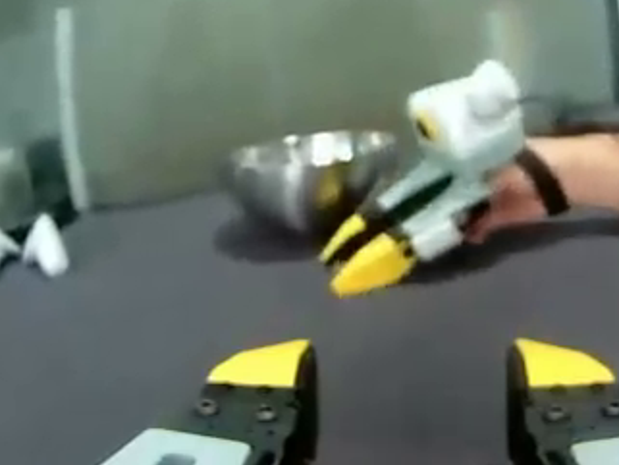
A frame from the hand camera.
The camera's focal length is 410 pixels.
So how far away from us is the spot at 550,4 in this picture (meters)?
Depth: 0.96m.

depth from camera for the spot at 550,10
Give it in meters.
Roughly 0.97m from the viewpoint.

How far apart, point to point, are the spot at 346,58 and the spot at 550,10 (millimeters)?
Roughly 760mm in a straight line.

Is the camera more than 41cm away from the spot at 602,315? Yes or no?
No

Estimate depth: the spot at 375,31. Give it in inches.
Estimated at 32in.

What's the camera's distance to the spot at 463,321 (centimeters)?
It's about 24cm away.

